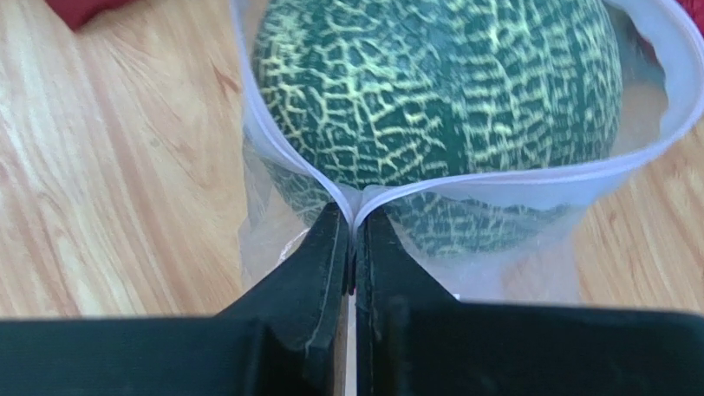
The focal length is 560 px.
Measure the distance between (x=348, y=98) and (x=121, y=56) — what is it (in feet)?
0.89

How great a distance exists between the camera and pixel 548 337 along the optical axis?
0.03 m

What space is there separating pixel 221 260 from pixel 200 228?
0.96 inches

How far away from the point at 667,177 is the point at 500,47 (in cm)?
40.2

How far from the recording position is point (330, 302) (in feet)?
0.29

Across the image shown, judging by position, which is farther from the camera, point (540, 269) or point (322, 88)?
point (540, 269)

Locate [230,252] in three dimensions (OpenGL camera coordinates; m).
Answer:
(-0.078, -0.034, -0.363)

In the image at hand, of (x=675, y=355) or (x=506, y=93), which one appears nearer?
(x=675, y=355)

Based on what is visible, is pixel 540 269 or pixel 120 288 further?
pixel 540 269

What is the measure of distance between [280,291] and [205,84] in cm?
30.2

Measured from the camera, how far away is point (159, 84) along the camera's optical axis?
358 mm

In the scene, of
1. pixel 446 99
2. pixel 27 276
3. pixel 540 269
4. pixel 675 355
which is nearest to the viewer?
pixel 675 355

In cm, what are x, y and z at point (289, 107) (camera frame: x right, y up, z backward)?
(-1.6, 2.3, -14.0)

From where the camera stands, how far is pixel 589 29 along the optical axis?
0.14m

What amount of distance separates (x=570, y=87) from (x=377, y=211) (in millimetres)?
60

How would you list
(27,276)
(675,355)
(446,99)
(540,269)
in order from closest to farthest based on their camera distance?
1. (675,355)
2. (446,99)
3. (27,276)
4. (540,269)

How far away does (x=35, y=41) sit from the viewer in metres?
0.34

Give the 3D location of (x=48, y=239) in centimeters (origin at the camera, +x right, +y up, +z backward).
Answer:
(-18.1, -2.4, -33.4)

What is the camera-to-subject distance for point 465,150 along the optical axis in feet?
0.44

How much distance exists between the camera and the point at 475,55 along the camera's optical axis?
0.439ft

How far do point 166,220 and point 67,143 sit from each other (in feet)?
0.25

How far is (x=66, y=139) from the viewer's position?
34.0 cm

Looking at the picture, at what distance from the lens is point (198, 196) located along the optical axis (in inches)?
14.17
